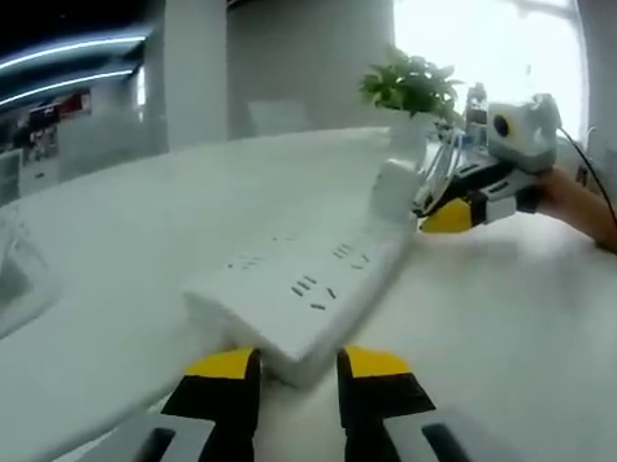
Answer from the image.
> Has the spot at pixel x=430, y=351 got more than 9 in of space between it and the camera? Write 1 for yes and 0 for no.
0
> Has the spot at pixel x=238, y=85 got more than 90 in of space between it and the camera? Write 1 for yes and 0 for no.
1
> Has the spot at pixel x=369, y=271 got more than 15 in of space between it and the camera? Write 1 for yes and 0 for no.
0
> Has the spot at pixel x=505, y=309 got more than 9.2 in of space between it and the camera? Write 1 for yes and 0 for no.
0
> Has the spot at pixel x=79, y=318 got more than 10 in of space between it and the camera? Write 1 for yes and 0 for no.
0
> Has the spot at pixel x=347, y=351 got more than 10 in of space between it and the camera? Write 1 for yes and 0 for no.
0
